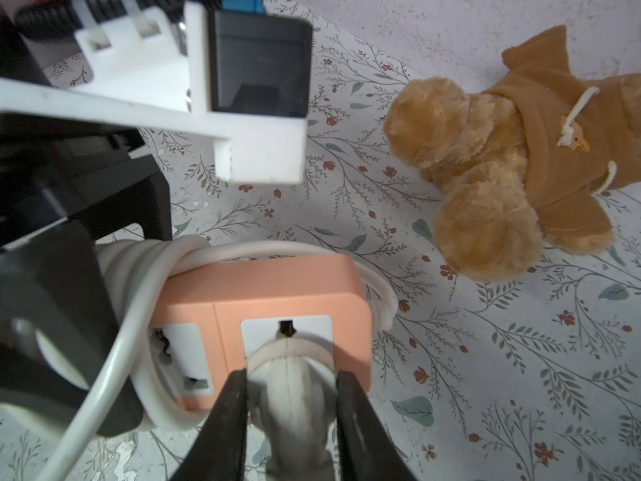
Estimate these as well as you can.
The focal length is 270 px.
[request] From the camera, how far is the spot at pixel 306,297?
A: 92 millimeters
B: 189 millimeters
C: 132 millimeters
D: 65 millimeters
[reply] A
[request] Where along the depth axis is the spot at pixel 542,55, counting from the camera?
A: 292 millimeters
B: 136 millimeters
[reply] A
[request] If you stretched a string from the spot at pixel 542,55 straight to the spot at pixel 125,41, how long would it be?
A: 223 millimeters
B: 1061 millimeters
C: 631 millimeters
D: 375 millimeters
[reply] D
[request] What's the distance from my viewpoint to the spot at pixel 510,424?
A: 467 millimeters
B: 1815 millimeters
C: 921 millimeters
D: 237 millimeters
[reply] D
[request] between the spot at pixel 437,407 and the spot at pixel 574,183 which is further from camera
A: the spot at pixel 574,183
B: the spot at pixel 437,407
[reply] A
[request] Give me the depth of the spot at pixel 125,41.
A: 70 millimeters
B: 140 millimeters
[reply] A
[request] At what distance from the camera does the spot at pixel 349,393 appear?
A: 172 millimeters
B: 83 millimeters
[reply] B
[request] Compute the norm of the vector from the spot at pixel 306,297 to the spot at pixel 437,407.
A: 207 millimeters
B: 104 millimeters
C: 52 millimeters
[reply] A
